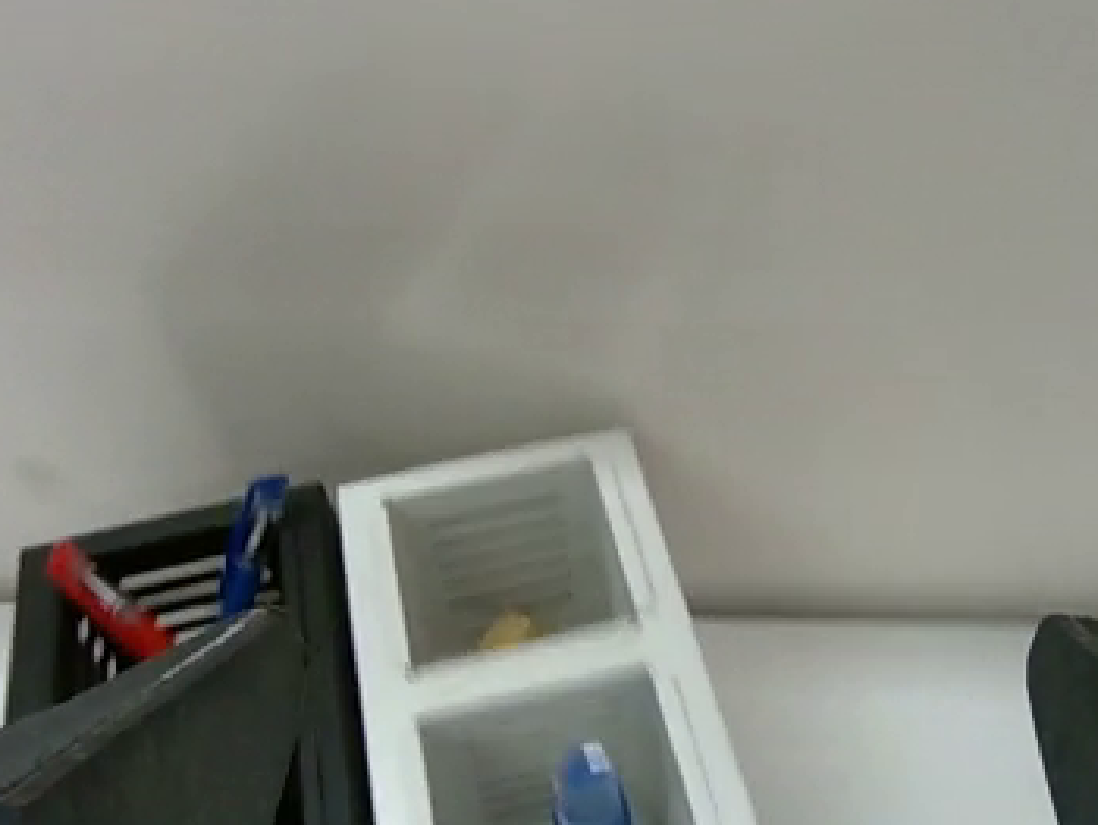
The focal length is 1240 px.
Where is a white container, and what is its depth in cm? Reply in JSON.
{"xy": [547, 534], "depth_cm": 47.7}
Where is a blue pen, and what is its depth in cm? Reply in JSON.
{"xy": [261, 512], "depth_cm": 43.1}
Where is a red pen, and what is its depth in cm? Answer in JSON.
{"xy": [127, 622], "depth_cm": 42.7}
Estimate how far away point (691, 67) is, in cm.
36.1
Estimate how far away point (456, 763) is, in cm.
39.7
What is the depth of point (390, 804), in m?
0.364
